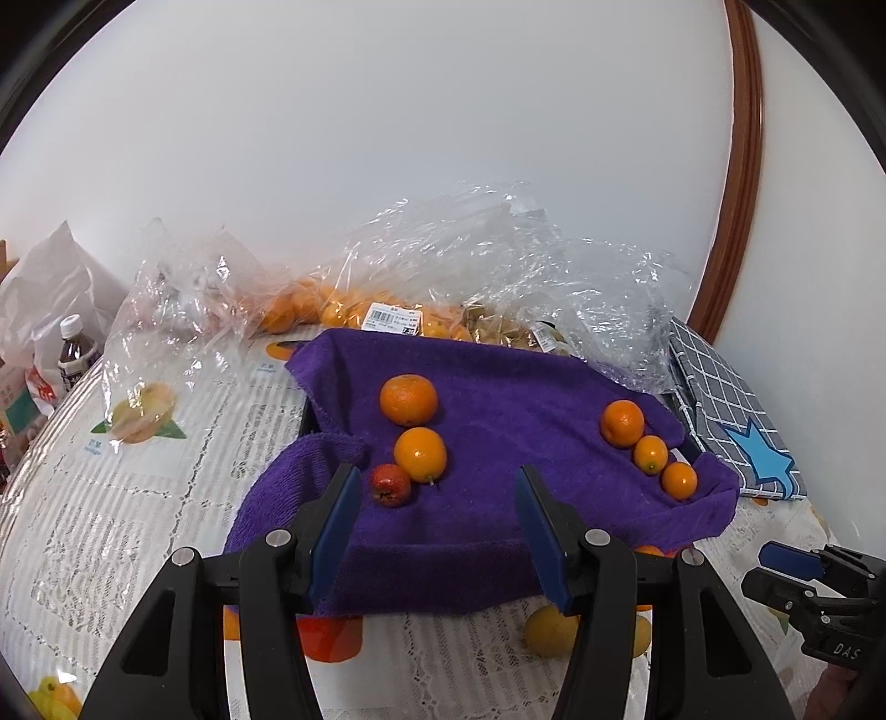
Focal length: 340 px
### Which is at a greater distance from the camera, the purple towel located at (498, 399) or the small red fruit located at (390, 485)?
purple towel

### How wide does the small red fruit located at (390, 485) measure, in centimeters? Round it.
2

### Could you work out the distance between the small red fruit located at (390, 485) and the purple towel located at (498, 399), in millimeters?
158

